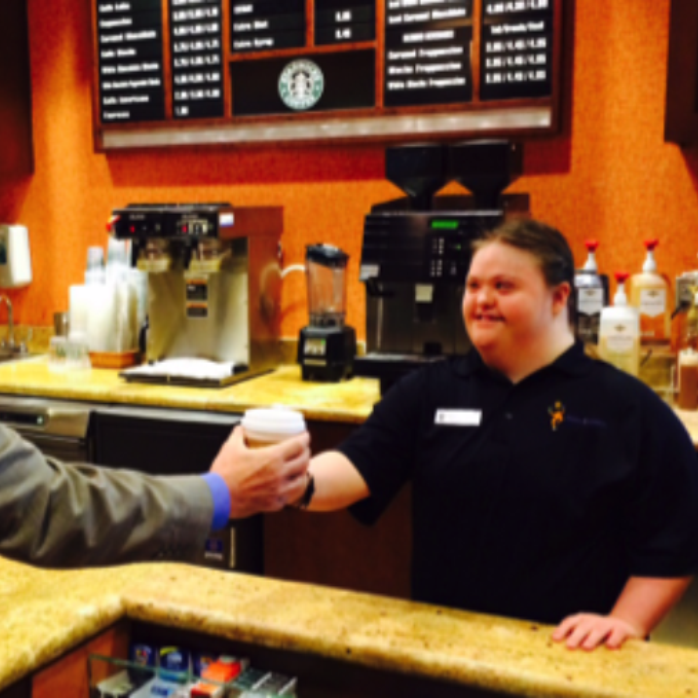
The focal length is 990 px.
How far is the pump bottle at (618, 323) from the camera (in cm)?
302.3
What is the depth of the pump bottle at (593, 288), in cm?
309.4
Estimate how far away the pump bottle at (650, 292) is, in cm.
322.1
